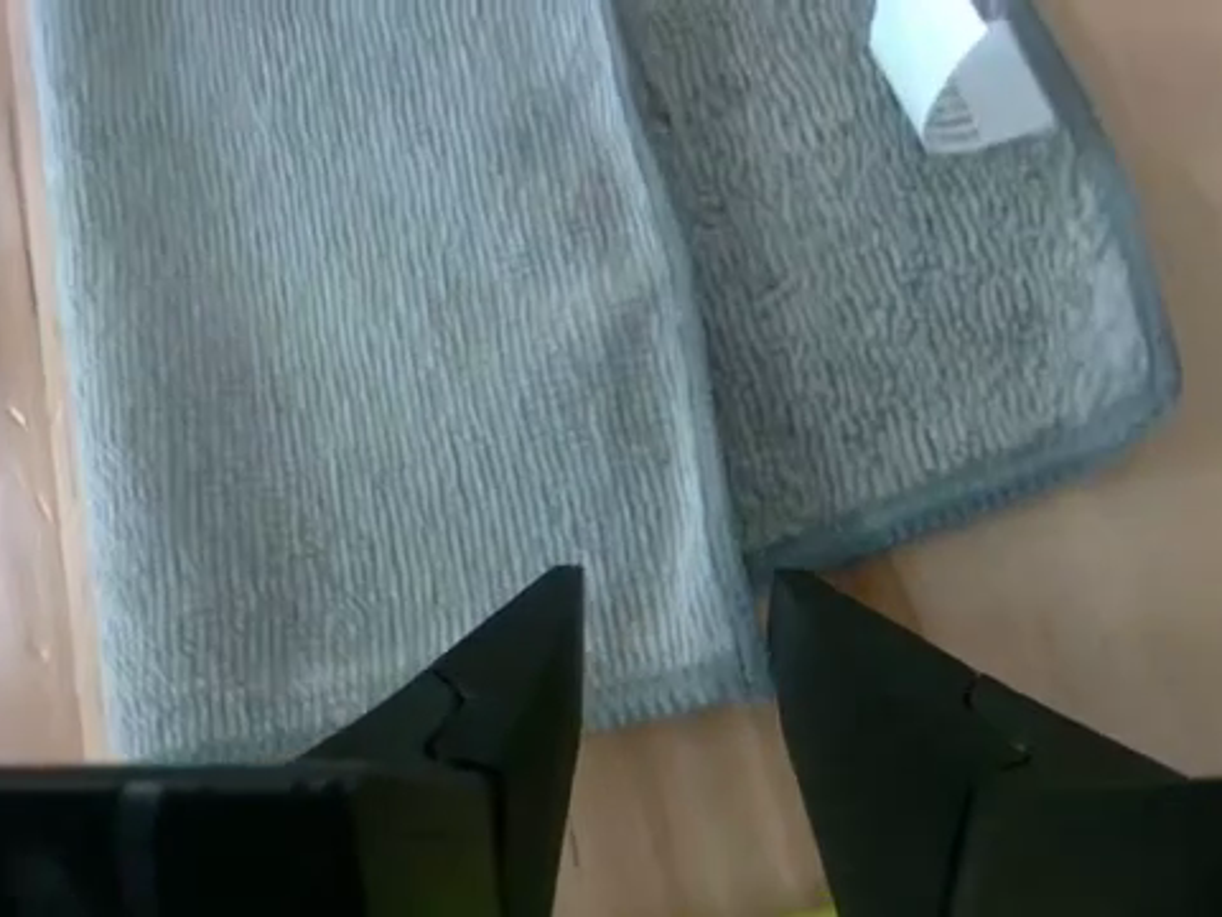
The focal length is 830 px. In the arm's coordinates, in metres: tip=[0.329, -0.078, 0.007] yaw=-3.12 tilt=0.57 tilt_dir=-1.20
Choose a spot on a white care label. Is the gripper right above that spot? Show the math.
White care label: at (948, 52)
Going straight down, the gripper lands at: (705, 610)
Offset right in the image ≈ 0.038 m
Offset up in the image ≈ 0.077 m
Image right, in the arm's axes = (cos(yaw), sin(yaw)) = (cos(-3.12), sin(-3.12)) = (-1.000, -0.022)
Image up, in the arm's axes = (-sin(yaw), cos(yaw)) = (0.022, -1.000)
Move = offset right × image right + offset up × image up = 0.038 × (-1.000, -0.022) + 0.077 × (0.022, -1.000) = (-0.036, -0.078) m
New position = tip + move = (0.329, -0.078) + (-0.036, -0.078) = (0.293, -0.156) m
Distance to move = √((-0.036)² + (-0.078)²) = 0.086 m
Lined up (within 0.02 m)? 0.086 ≥ 0.02, so no
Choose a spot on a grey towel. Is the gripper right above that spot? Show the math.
Grey towel: at (383, 258)
Going straight down, the gripper lands at: (705, 610)
Offset right in the image ≈ -0.057 m
Offset up in the image ≈ 0.062 m
Image right, in the arm's axes = (cos(yaw), sin(yaw)) = (cos(-3.12), sin(-3.12)) = (-1.000, -0.022)
Image up, in the arm's axes = (-sin(yaw), cos(yaw)) = (0.022, -1.000)
Move = offset right × image right + offset up × image up = -0.057 × (-1.000, -0.022) + 0.062 × (0.022, -1.000) = (0.058, -0.061) m
New position = tip + move = (0.329, -0.078) + (0.058, -0.061) = (0.387, -0.139) m
Distance to move = √(0.058² + (-0.061)²) = 0.084 m
Lined up (within 0.02 m)? 0.084 ≥ 0.02, so no
